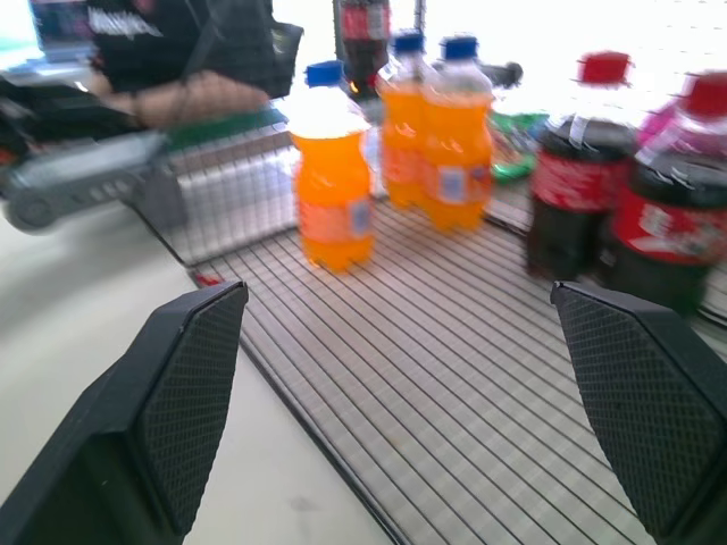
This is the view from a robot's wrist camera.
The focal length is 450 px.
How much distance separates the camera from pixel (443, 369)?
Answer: roughly 0.284 m
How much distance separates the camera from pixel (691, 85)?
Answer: roughly 0.245 m
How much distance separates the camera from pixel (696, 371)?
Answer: roughly 0.064 m
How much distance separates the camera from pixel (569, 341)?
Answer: roughly 0.098 m
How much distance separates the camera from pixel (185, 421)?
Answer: roughly 0.068 m
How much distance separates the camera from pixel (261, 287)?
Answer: roughly 0.371 m
